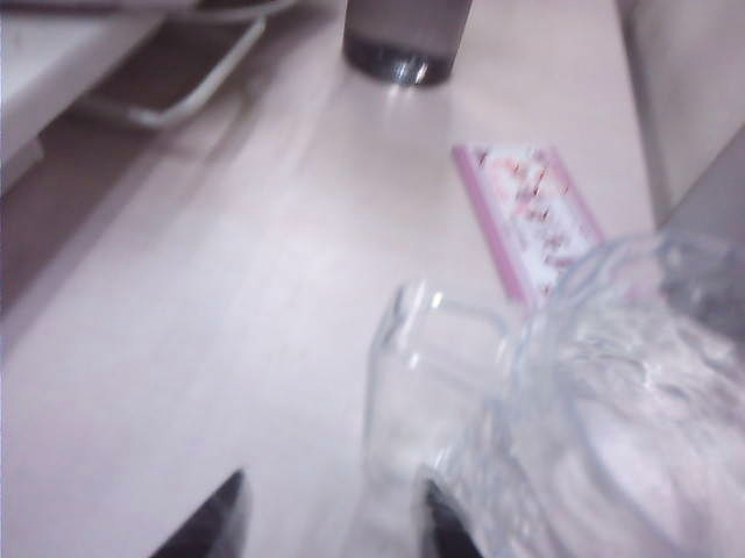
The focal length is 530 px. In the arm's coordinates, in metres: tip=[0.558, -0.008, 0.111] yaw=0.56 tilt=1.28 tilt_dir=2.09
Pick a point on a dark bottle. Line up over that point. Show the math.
Dark bottle: pixel (408, 40)
Where the gripper would land: below the image
Gap right in the image ≈ 0.024 m
Gap up in the image ≈ 0.266 m
Image right, in the arm's axes = (cos(yaw), sin(yaw)) = (cos(0.56), sin(0.56)) = (0.847, 0.531)
Image up, in the arm's axes = (-sin(yaw), cos(yaw)) = (-0.531, 0.847)
Move = gap right × image right + gap up × image up = 0.024 × (0.847, 0.531) + 0.266 × (-0.531, 0.847) = (-0.121, 0.238) m
New position = tip + move = (0.558, -0.008) + (-0.121, 0.238) = (0.437, 0.230) m
Distance to move = √((-0.121)² + 0.238²) = 0.267 m
Already lined up (within 0.02 m)? 0.267 ≥ 0.02, so no
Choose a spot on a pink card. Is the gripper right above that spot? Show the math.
Pink card: pixel (536, 214)
Where the gripper would land: below the image
Gap right in the image ≈ 0.091 m
Gap up in the image ≈ 0.166 m
Image right, in the arm's axes = (cos(yaw), sin(yaw)) = (cos(0.56), sin(0.56)) = (0.847, 0.531)
Image up, in the arm's axes = (-sin(yaw), cos(yaw)) = (-0.531, 0.847)
Move = gap right × image right + gap up × image up = 0.091 × (0.847, 0.531) + 0.166 × (-0.531, 0.847) = (-0.011, 0.189) m
New position = tip + move = (0.558, -0.008) + (-0.011, 0.189) = (0.547, 0.181) m
Distance to move = √((-0.011)² + 0.189²) = 0.189 m
Lined up (within 0.02 m)? 0.189 ≥ 0.02, so no
